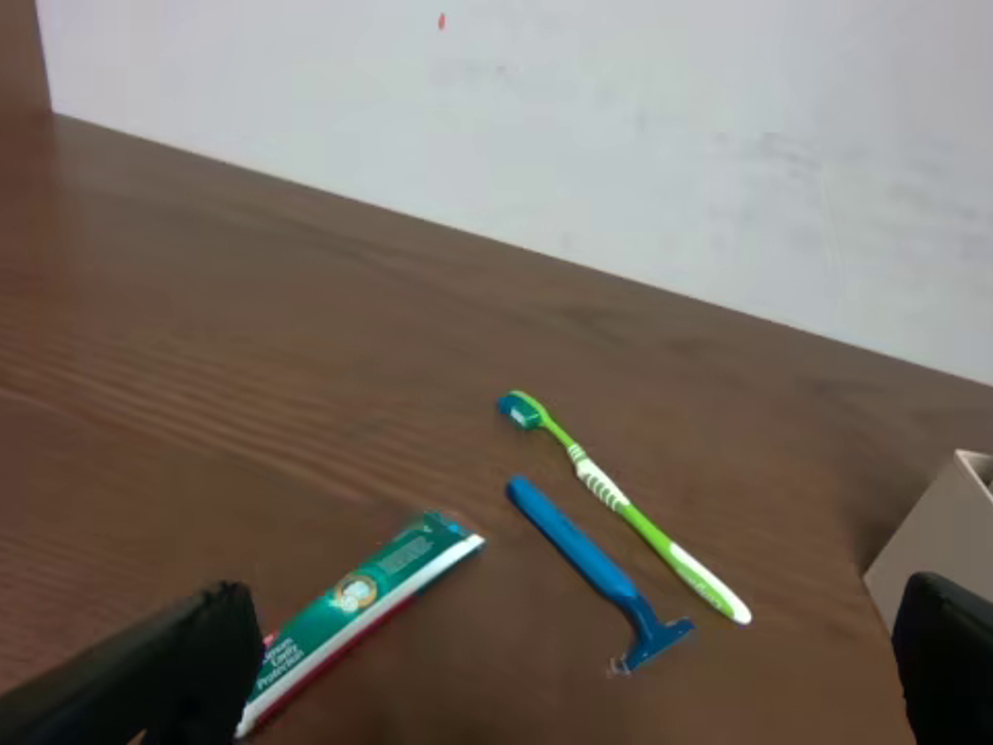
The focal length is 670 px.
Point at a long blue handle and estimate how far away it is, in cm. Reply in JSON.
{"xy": [605, 576], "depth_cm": 29.9}
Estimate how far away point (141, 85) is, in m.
0.59
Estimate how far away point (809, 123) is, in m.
0.53
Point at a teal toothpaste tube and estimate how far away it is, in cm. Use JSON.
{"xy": [435, 545], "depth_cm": 29.5}
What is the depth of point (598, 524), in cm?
34.7
